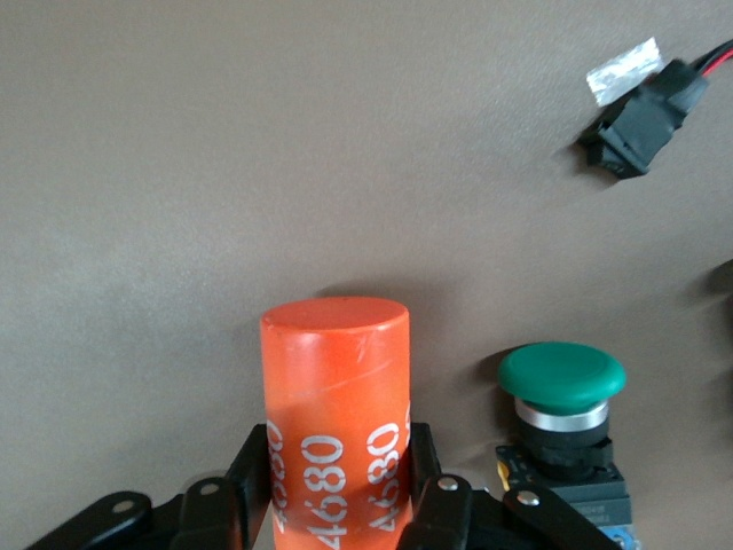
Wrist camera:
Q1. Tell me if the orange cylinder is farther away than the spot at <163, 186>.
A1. No.

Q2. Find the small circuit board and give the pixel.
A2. I don't see any small circuit board in this image.

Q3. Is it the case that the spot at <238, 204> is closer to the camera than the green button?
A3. No.

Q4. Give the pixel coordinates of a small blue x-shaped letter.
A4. I can't see the small blue x-shaped letter here.

